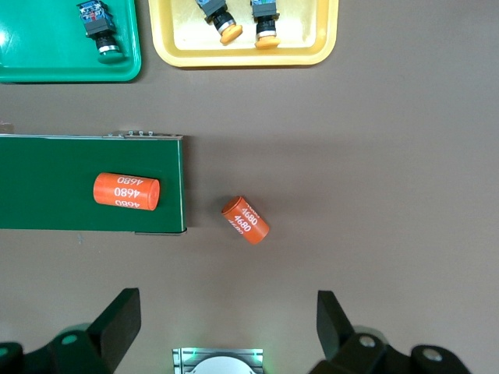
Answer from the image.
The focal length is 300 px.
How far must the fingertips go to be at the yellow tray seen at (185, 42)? I estimate 16.4 inches.
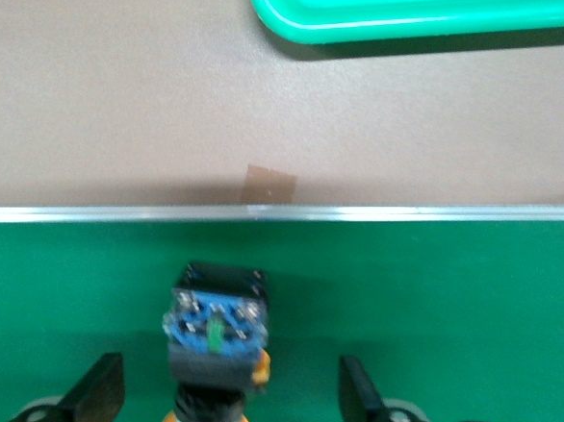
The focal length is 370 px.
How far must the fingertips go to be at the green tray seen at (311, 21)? I estimate 6.3 inches.
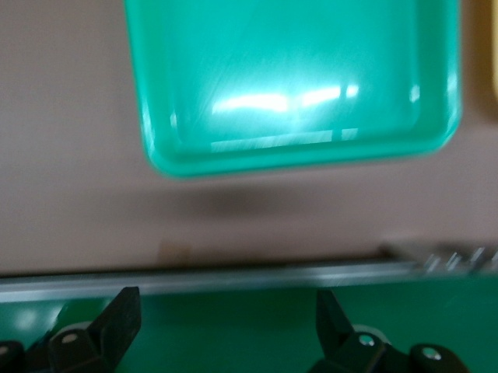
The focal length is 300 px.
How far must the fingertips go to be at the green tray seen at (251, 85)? I estimate 7.0 inches.
